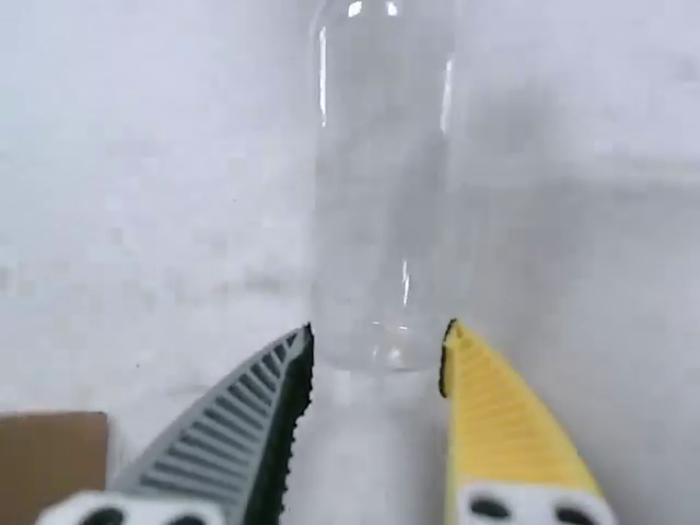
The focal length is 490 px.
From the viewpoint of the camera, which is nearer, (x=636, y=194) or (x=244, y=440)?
(x=244, y=440)

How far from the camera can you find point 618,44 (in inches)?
6.24

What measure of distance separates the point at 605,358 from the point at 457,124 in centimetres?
8.9

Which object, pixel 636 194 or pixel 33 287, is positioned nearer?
pixel 636 194

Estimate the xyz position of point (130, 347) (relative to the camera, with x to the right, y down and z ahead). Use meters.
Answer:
(-0.087, 0.033, 0.195)

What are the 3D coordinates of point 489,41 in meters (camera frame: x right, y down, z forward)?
(0.048, -0.078, 0.174)

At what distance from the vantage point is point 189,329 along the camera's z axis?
0.615 ft

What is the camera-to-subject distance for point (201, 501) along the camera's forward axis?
3.00 inches

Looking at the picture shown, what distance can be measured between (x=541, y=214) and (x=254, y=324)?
0.105 metres

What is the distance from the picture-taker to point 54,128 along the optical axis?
241mm

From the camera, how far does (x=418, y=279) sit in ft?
0.542

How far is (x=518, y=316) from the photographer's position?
151 millimetres

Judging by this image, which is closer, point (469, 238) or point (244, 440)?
point (244, 440)

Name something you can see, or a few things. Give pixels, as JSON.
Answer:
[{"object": "clear bottle", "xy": [383, 197]}]

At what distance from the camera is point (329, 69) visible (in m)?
0.194

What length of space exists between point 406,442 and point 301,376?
0.171 ft

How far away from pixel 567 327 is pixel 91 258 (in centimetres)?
18.8

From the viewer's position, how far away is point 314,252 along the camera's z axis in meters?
0.179
